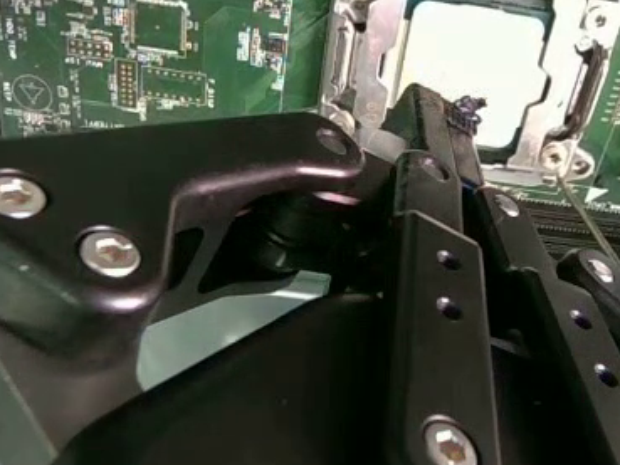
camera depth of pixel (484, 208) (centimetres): 12
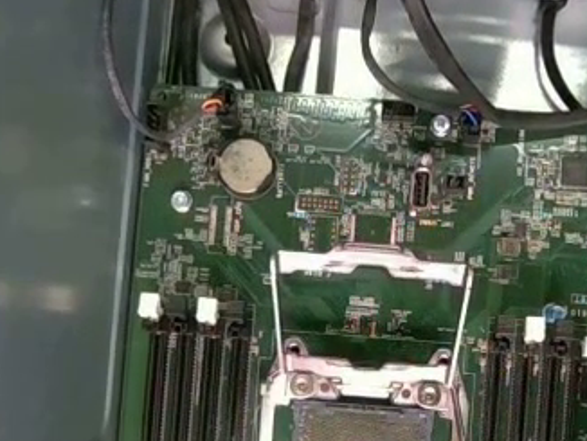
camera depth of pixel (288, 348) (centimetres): 26
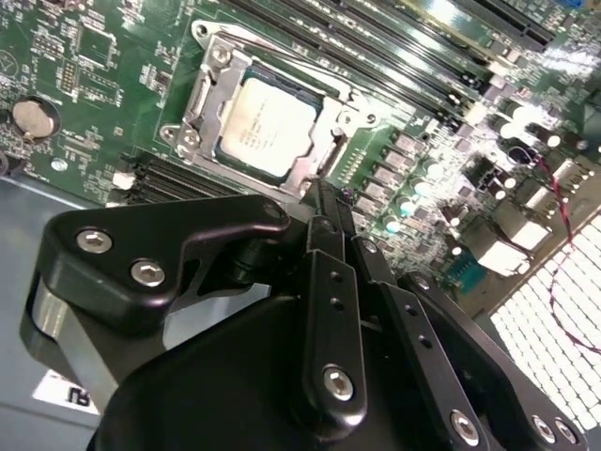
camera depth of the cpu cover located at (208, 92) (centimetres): 19
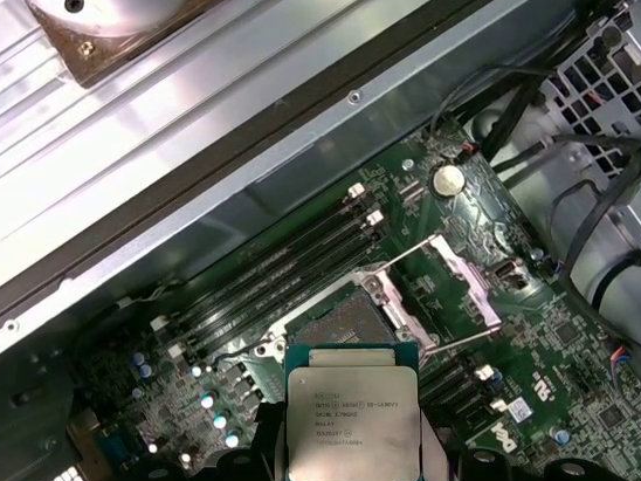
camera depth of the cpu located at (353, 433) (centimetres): 15
